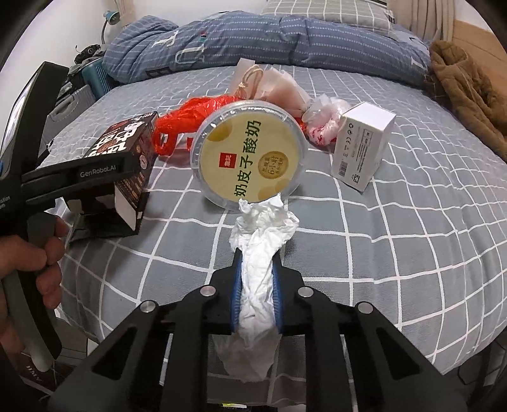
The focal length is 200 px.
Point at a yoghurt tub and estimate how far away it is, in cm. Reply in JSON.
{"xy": [250, 155], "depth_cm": 13.2}
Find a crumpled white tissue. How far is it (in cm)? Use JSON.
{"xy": [260, 254], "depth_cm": 10.8}
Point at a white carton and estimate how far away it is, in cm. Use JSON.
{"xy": [361, 146], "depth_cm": 14.5}
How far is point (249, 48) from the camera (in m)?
0.542
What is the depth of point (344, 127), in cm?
14.6
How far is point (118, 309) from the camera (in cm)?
10.7
